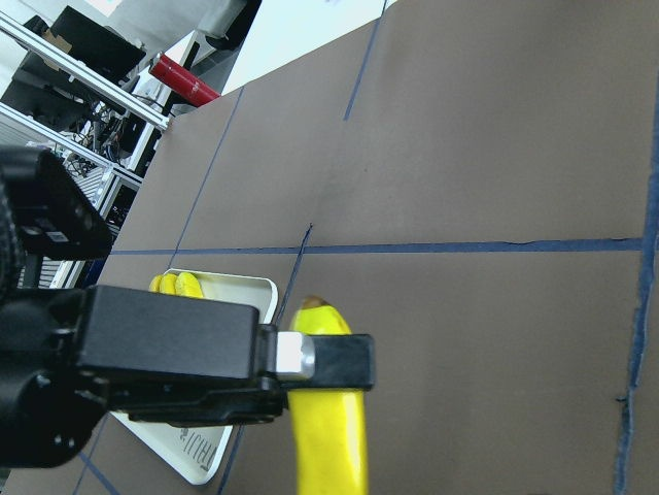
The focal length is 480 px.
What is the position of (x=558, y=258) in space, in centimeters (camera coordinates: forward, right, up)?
(38.1, 18.2, -1.0)

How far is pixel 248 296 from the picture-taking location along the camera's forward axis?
68.0 centimetres

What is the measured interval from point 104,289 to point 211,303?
0.039 metres

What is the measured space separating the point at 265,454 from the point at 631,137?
0.469 m

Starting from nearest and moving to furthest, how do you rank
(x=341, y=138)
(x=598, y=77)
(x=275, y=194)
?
(x=598, y=77)
(x=341, y=138)
(x=275, y=194)

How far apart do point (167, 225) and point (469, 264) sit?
0.762 metres

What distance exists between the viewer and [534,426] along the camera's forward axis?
34.2 centimetres

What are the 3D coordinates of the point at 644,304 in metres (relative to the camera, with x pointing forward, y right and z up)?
(0.325, 0.214, -0.040)

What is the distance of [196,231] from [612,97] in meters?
0.712

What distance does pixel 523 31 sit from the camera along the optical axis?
511 millimetres

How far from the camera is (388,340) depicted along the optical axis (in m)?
0.469

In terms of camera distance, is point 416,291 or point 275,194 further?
point 275,194

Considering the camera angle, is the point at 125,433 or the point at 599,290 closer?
the point at 599,290

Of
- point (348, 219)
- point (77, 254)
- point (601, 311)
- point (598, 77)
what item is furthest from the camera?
point (348, 219)

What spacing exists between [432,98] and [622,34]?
8.01 inches

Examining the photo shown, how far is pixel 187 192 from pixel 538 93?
0.755 meters

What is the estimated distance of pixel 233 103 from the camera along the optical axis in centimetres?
104.7

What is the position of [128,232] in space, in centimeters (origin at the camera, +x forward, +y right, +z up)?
(120.1, -51.1, 3.3)

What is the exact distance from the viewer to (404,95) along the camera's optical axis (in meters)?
0.617

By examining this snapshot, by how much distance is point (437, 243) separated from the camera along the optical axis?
18.77 inches

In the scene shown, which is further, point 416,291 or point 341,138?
point 341,138

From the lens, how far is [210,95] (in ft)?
4.304

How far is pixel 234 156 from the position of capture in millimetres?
925
